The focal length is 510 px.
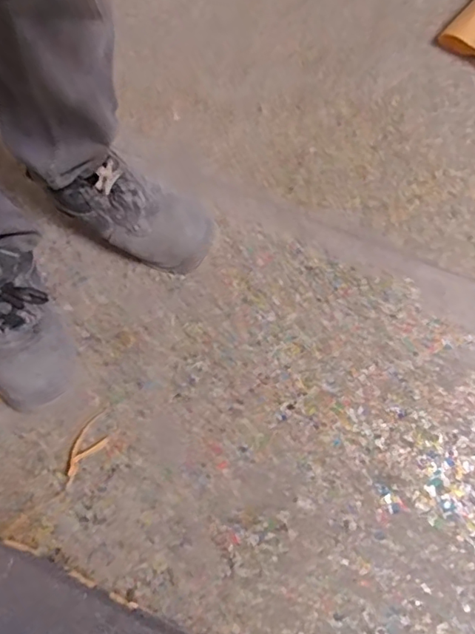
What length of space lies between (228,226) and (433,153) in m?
0.363

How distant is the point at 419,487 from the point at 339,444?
10.8 cm

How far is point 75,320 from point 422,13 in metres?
0.862

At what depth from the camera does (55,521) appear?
0.606 m

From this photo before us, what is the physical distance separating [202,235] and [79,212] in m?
0.172

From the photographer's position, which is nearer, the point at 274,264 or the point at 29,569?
the point at 29,569

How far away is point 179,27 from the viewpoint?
999 mm

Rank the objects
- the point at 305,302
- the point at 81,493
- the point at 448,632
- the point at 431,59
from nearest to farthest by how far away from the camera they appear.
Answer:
the point at 448,632
the point at 81,493
the point at 305,302
the point at 431,59

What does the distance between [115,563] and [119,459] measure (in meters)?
0.118

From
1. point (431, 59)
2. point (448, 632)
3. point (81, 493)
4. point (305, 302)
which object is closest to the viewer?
point (448, 632)

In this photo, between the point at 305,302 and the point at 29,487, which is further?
the point at 305,302

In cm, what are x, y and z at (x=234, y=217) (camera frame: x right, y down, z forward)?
(-0.4, -15.4, 79.7)

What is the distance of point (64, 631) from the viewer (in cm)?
52.1

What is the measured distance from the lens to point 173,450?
0.635 metres

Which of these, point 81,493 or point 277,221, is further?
point 277,221

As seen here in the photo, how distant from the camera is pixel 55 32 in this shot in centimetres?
52.8

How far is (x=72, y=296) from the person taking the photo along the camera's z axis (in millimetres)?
744

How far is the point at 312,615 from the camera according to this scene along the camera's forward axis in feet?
1.791

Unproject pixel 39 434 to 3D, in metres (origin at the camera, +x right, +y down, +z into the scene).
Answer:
(-0.248, 0.148, 0.652)

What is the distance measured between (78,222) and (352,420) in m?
0.514

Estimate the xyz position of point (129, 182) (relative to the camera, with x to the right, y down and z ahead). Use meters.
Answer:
(-0.147, -0.185, 0.714)

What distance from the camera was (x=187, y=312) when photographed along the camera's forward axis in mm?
725

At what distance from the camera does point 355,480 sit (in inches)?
23.93
